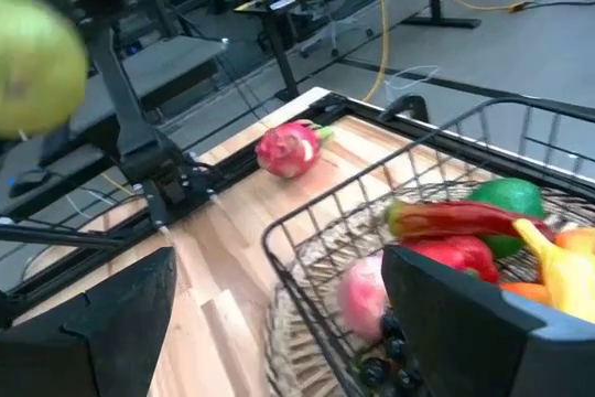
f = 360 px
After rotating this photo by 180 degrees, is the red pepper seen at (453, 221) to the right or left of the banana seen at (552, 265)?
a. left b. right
b
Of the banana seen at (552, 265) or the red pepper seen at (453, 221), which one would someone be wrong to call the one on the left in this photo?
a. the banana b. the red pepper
a
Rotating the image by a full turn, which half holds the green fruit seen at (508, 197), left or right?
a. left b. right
b
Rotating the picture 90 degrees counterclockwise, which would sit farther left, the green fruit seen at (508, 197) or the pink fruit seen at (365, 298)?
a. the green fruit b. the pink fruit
a
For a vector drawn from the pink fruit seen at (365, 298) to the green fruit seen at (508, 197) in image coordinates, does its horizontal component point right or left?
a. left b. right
b
